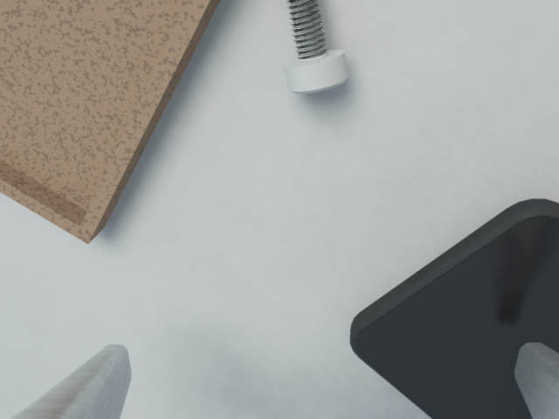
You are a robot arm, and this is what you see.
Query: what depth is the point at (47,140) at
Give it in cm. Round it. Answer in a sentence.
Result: It's about 15 centimeters away.
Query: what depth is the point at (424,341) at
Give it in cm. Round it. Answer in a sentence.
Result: It's about 15 centimeters away.
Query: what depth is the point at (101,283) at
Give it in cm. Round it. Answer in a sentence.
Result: It's about 18 centimeters away.
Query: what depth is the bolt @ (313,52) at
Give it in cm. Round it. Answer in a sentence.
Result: It's about 12 centimeters away.
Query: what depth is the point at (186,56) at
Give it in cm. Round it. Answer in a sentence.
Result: It's about 13 centimeters away.
